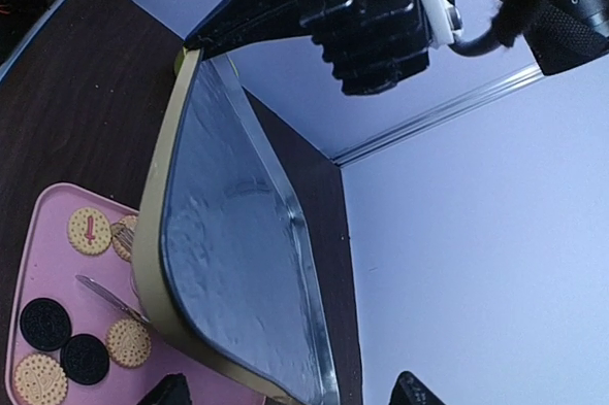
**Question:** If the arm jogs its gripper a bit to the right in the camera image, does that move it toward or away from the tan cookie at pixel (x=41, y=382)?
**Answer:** away from

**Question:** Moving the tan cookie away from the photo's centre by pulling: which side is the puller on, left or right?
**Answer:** left

